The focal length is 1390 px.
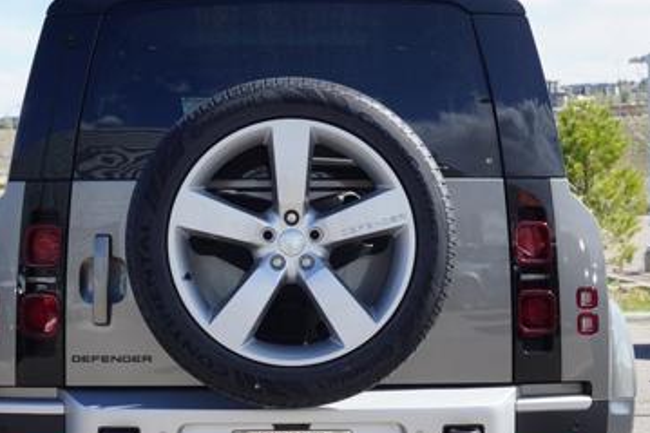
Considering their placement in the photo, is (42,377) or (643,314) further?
(643,314)

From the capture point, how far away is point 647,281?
76.3 feet

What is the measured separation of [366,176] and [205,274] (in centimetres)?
52

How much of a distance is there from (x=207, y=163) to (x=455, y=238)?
0.71m

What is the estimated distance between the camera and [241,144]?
12.3 feet

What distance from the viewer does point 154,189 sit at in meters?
3.70

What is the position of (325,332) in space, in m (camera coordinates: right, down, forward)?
(0.00, 0.33, 3.89)

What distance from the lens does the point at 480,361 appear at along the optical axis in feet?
13.1

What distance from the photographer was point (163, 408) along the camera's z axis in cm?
385

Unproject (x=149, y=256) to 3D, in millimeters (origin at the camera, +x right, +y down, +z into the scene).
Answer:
(-468, 106, 3693)

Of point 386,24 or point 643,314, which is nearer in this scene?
point 386,24

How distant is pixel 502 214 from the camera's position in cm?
400

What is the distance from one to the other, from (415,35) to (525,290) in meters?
0.83

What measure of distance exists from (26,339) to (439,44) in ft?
4.90

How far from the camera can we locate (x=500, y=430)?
3930mm

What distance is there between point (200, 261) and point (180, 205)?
0.72 feet

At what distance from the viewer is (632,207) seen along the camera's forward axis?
26456mm

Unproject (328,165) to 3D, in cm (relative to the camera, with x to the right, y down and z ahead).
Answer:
(1, -14, 388)

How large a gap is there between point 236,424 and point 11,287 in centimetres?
77

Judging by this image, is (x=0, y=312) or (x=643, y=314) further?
(x=643, y=314)

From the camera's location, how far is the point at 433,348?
3.95 meters
